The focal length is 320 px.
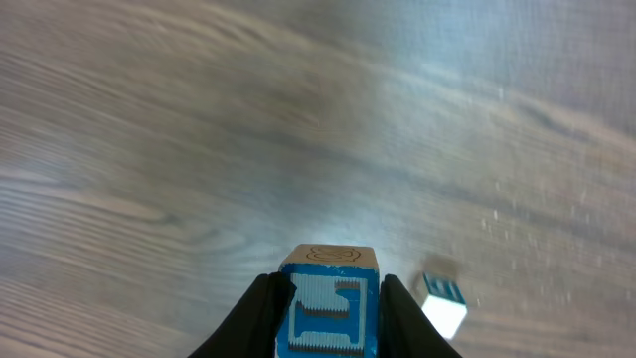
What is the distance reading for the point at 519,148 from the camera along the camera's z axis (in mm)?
223

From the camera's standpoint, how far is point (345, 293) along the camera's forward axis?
3.37 inches

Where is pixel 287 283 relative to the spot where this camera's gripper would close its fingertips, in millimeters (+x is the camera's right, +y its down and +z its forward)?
(-8, -6, -8)

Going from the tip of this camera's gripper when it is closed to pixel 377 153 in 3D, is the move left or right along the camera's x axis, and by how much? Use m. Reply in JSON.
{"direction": "right", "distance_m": 0.042}

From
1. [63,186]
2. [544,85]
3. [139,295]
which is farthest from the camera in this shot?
[139,295]

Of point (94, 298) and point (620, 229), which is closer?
point (620, 229)

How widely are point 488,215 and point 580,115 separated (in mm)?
89

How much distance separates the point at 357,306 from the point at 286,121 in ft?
0.55

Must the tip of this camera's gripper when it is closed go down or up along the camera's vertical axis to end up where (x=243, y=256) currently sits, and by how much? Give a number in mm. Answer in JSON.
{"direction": "down", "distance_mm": 31}

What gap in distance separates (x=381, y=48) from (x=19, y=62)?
0.26m

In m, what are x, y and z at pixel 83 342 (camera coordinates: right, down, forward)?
(-0.239, 0.165, 0.324)

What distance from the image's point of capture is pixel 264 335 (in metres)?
0.08

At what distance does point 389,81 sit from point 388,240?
0.397 ft

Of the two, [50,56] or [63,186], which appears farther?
[63,186]

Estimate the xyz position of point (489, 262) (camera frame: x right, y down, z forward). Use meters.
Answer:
(0.135, 0.065, 0.255)

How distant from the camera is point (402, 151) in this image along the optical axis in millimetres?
231

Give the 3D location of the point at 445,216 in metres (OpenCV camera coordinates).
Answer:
(0.096, 0.028, 0.245)

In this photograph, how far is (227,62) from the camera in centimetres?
22.0

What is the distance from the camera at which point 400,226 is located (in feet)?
0.82

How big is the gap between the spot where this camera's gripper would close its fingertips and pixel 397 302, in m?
0.03

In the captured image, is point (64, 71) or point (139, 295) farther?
point (139, 295)

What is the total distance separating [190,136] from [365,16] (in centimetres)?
14.9

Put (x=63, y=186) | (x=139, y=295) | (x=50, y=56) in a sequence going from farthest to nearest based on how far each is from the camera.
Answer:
(x=139, y=295) > (x=63, y=186) > (x=50, y=56)

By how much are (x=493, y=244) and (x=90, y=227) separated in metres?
0.33

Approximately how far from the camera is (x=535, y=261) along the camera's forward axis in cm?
25.2

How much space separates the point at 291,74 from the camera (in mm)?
220

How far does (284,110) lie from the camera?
8.99 inches
